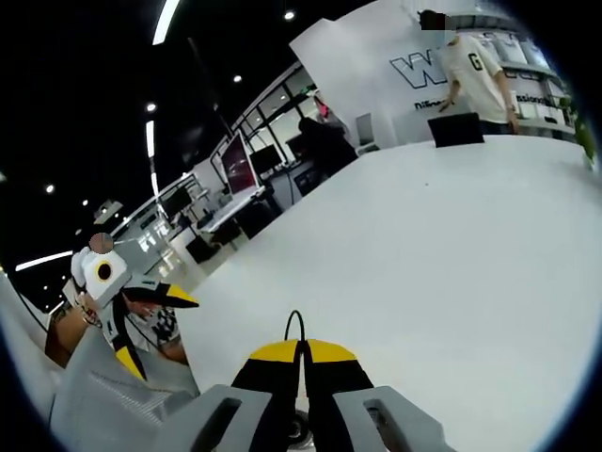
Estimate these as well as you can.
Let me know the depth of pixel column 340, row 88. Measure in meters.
Pixel column 340, row 88 sits about 1.943 m away.

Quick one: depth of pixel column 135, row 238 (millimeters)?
Somewhere near 3707 mm.

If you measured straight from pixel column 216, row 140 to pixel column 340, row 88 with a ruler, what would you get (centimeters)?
About 348.0 cm, straight-line.

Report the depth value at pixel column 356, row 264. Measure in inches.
Its depth is about 11.7 in.

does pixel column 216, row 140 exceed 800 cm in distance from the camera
no

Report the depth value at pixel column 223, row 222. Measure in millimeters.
It's 636 mm away.

